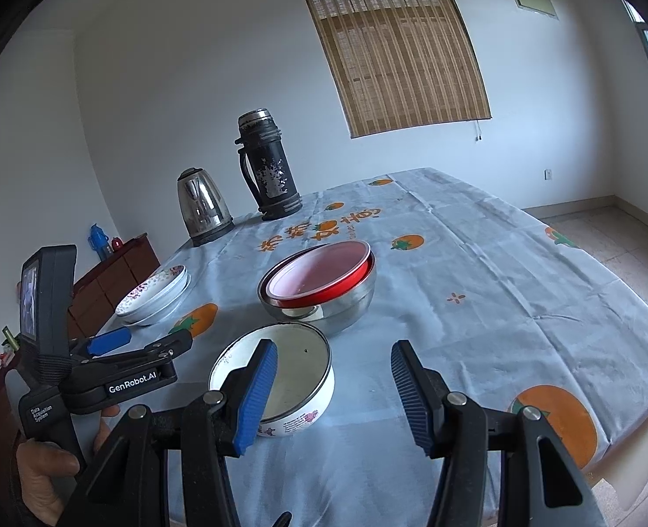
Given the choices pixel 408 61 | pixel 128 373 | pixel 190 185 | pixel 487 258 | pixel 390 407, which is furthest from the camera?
pixel 408 61

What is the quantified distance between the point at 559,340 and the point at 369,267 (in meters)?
0.204

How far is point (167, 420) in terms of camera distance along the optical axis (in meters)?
0.066

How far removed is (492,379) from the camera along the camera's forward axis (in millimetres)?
170

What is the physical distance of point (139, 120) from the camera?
1.771m

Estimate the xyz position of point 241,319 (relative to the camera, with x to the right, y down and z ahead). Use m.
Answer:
(-0.115, 0.077, 0.353)

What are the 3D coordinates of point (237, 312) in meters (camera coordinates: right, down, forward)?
(-0.126, 0.071, 0.374)

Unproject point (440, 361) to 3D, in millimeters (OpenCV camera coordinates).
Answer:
(100, 84, 205)

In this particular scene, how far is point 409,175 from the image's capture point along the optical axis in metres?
0.836

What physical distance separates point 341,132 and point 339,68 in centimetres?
52.9

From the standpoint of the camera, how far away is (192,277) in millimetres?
567

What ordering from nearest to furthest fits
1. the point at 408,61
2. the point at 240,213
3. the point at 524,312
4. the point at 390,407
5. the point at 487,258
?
the point at 390,407 < the point at 524,312 < the point at 487,258 < the point at 408,61 < the point at 240,213

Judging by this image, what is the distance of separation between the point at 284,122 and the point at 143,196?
1532mm

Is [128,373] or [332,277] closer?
[128,373]

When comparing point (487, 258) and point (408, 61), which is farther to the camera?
point (408, 61)

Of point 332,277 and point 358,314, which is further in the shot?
point 332,277

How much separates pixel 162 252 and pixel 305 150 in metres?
1.756

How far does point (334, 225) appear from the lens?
0.580 metres

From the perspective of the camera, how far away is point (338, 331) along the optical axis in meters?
0.262

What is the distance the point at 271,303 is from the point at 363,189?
0.647 metres

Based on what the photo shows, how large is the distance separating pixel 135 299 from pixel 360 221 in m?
0.518

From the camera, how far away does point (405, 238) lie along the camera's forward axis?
43.3 centimetres

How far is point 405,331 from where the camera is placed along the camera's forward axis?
0.823 ft
